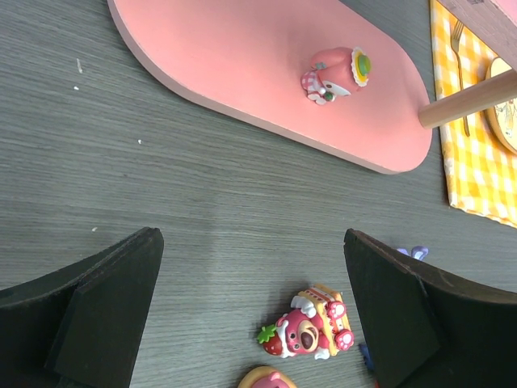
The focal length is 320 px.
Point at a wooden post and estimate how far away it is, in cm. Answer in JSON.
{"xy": [498, 89], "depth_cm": 32.8}
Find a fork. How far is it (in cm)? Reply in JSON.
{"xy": [455, 44], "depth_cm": 54.6}
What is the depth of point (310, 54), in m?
0.313
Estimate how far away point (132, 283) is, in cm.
11.4
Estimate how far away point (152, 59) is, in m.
0.228
